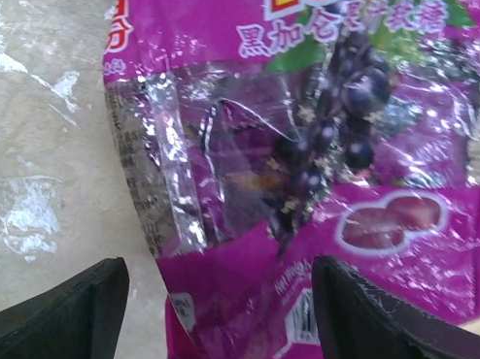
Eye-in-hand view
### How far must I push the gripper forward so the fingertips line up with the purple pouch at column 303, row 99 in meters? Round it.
0.02 m.

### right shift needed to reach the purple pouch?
Yes.

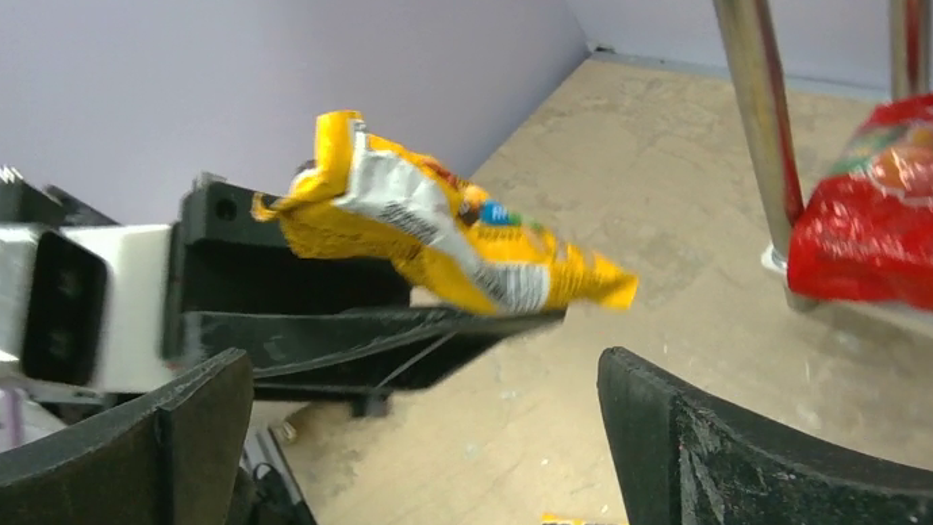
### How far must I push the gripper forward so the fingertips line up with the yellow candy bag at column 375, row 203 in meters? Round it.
0.02 m.

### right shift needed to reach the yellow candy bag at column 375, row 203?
No.

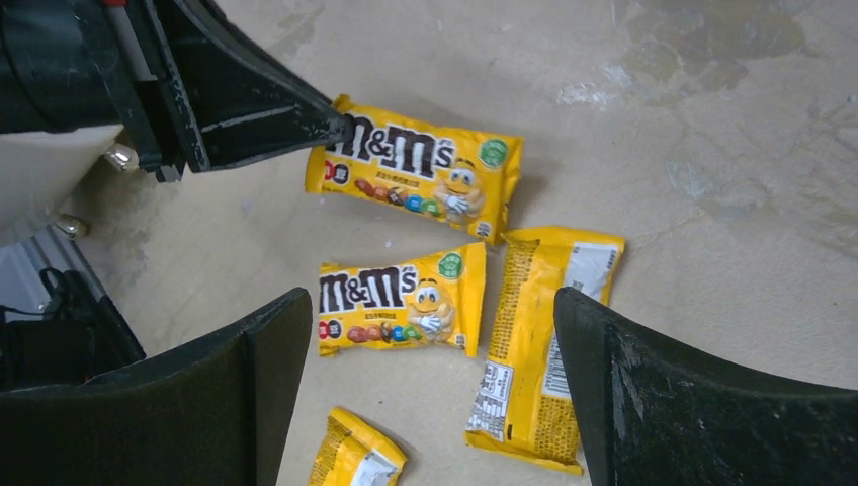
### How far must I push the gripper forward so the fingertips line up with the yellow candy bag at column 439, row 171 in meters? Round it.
0.11 m.

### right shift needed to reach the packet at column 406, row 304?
No.

